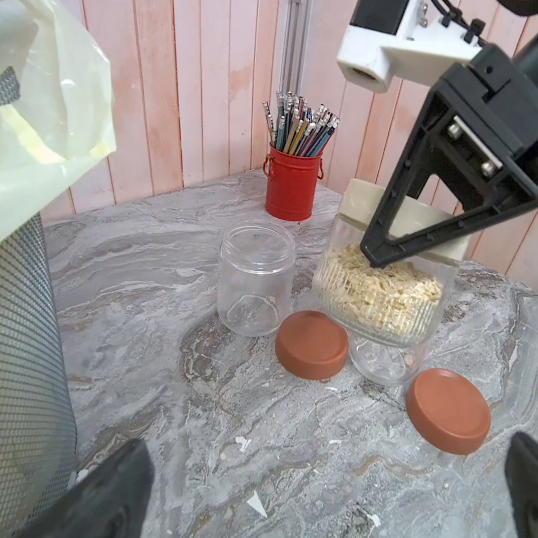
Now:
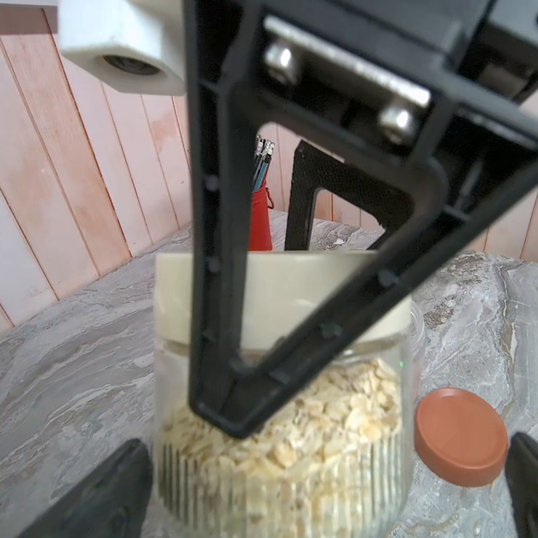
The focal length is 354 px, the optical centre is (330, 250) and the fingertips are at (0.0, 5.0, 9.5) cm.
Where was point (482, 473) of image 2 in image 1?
[461, 443]
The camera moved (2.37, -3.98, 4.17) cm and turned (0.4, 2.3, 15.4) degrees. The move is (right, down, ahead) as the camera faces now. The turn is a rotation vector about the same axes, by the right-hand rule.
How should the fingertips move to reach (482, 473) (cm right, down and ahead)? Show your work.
Match in image 1: (461, 443)
Lens distortion: small
Corrected for the turn = (461, 443) rotated by (-0.4, -2.3, -15.4) degrees = (492, 404)
Disparity in y = 404 - 473 = -69 px
Pixels from centre = 404 - 250 = 154 px
Depth = (focal length · move down - pixels from centre · move ahead) / disparity = (354 · (-3.98) - 154 · 4.17) / (-69) = (-1408.92 - 642.18) / (-69) = -2051.1 / (-69) = 29.7 cm
Right of the camera ≈ 12.8 cm
Down from the camera ≈ 17.6 cm
From the fingertips = (right, down, depth) - fingertips = (12.8, 17.6, 29.7) - (0.0, 5.0, 9.5) = (12.8, 12.6, 20.2) cm
Between the fingers? no
